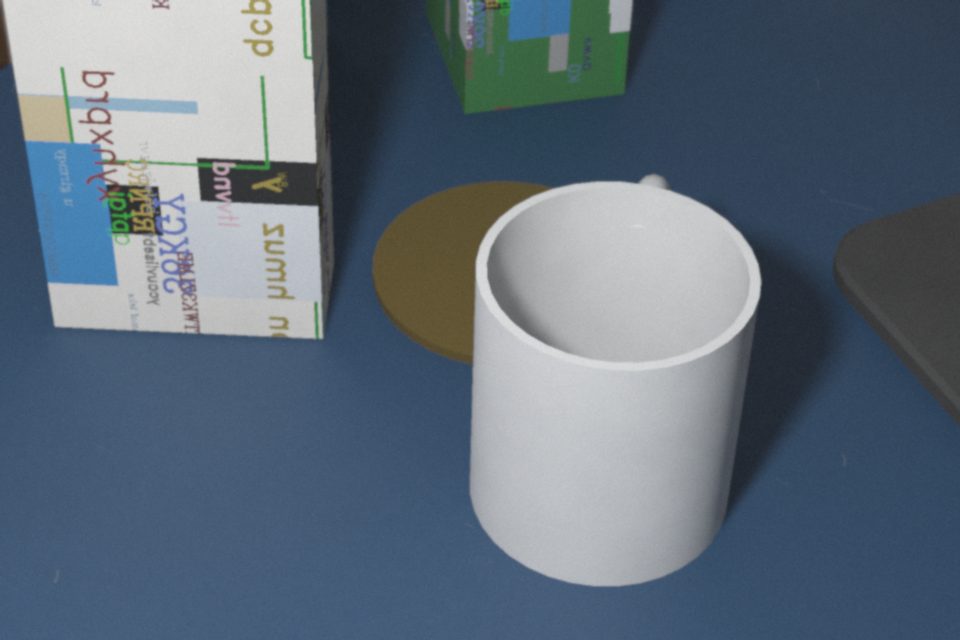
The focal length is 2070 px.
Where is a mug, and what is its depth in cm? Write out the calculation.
Location: (603, 429)
Edges: (609, 585), (621, 182)
Span in pixels = √((621 − 609)² + (585 − 182)²) = 403 px
Actual span ≈ 12.2 cm
Depth = focal length × actual span / span in pixels = 2070 × 12.2 / 403 = 62.7 cm
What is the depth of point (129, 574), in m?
0.63
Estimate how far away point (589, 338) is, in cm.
66.7
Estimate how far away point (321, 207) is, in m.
0.68
